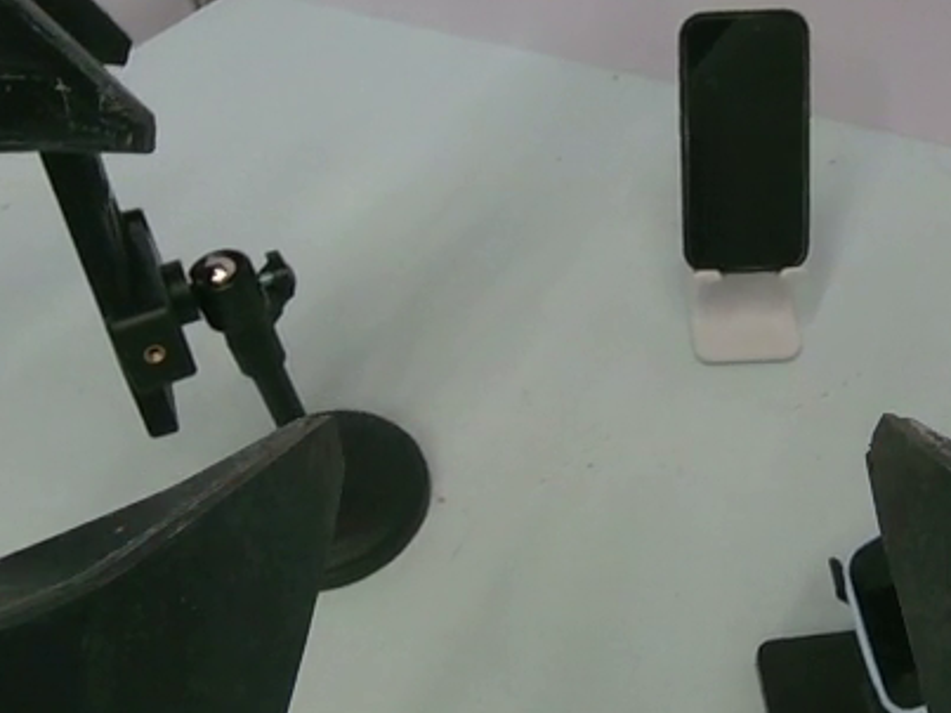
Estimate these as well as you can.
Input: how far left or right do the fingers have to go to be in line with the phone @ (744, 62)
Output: 7.7 cm to the right
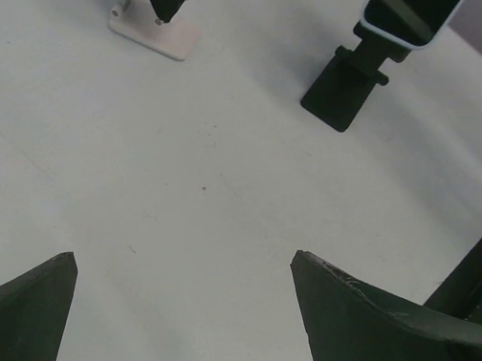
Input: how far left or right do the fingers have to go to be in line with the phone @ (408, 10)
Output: 21.4 cm to the right
